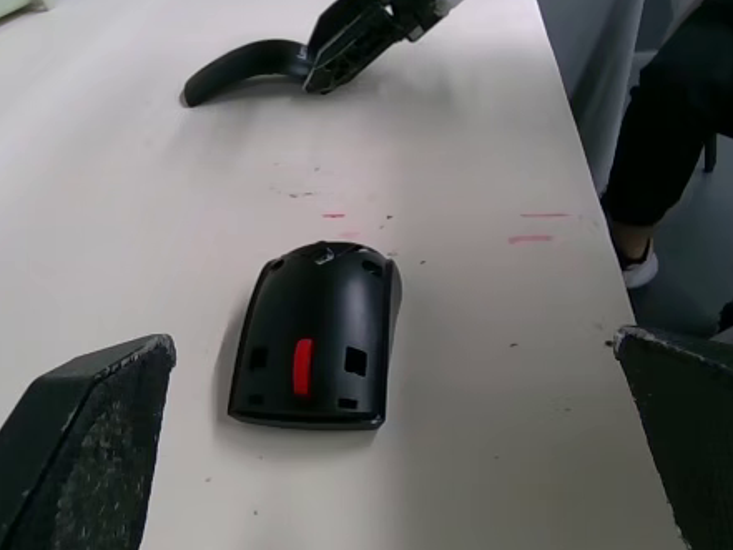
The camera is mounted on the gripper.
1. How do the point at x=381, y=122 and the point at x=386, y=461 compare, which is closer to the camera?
the point at x=386, y=461
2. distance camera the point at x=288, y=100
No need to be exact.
456 millimetres
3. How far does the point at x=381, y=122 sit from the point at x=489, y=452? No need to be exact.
253 millimetres
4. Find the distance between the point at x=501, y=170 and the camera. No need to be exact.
365 millimetres
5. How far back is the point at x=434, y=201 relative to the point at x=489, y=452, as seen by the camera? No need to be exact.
123 millimetres
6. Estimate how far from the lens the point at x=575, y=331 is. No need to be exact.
264 millimetres
